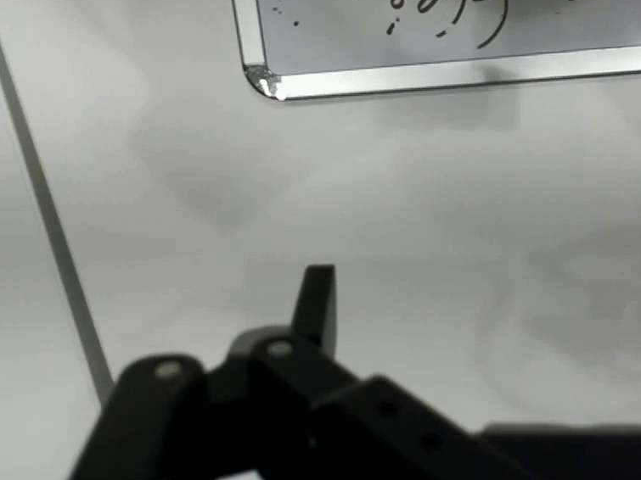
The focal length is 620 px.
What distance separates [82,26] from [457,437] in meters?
0.34

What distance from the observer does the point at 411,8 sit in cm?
30.6

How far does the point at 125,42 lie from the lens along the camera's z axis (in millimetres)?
351

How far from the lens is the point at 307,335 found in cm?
12.7

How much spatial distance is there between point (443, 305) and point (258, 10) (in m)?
0.20

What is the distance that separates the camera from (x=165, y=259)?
0.40m

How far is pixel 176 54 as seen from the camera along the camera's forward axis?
347 mm

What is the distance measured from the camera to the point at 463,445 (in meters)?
0.08

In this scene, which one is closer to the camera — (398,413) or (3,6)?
(398,413)

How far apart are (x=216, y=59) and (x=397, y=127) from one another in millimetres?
105

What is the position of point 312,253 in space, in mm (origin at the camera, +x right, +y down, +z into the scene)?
(-4, 8, 372)

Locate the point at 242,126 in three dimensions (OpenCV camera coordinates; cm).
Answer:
(-4.3, -6.4, 35.3)

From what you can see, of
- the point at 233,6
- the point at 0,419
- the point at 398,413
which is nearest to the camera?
the point at 398,413

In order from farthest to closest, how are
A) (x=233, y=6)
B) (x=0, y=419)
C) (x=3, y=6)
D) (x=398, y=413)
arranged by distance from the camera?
1. (x=0, y=419)
2. (x=3, y=6)
3. (x=233, y=6)
4. (x=398, y=413)

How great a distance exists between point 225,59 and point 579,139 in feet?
0.63

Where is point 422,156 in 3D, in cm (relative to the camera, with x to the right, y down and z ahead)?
(5.6, -4.6, 33.5)

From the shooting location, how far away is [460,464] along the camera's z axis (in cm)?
7.9

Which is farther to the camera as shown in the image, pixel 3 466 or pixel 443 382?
pixel 3 466

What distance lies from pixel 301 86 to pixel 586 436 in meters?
0.27

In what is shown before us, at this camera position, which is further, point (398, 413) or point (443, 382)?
point (443, 382)

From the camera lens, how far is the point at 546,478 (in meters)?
0.08

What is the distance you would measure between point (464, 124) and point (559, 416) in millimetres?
193

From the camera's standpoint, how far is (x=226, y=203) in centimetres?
37.4
